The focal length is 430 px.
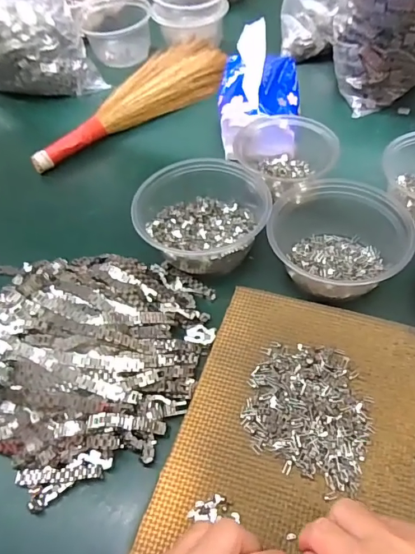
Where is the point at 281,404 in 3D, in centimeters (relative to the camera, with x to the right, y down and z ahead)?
(6.2, 10.7, 34.6)

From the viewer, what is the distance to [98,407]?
33.8 cm

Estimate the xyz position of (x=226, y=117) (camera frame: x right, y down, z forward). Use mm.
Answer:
(25, -187, 544)

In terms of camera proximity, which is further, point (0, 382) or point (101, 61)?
point (101, 61)

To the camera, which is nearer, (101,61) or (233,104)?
(233,104)

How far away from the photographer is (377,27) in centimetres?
55.6

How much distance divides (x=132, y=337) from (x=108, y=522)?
0.483ft

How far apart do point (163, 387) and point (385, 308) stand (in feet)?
0.76

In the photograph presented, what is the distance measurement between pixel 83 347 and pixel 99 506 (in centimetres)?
12.6

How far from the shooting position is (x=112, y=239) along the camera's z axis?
0.58 metres

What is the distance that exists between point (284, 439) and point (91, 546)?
0.17 m

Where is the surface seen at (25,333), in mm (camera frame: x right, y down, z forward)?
(-151, 50, 370)

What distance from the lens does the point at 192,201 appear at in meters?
0.50

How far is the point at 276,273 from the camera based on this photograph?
0.46 meters

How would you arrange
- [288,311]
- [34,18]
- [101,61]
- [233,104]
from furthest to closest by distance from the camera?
[101,61] → [34,18] → [233,104] → [288,311]

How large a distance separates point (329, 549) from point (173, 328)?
0.24m

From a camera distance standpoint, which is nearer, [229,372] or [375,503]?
[375,503]

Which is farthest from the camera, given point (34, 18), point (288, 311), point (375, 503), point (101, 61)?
point (101, 61)

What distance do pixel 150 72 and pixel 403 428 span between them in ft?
1.83

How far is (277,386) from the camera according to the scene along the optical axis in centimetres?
35.8

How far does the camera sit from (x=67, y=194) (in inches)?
23.08

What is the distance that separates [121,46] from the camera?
2.452 feet

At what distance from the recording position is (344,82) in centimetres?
62.2
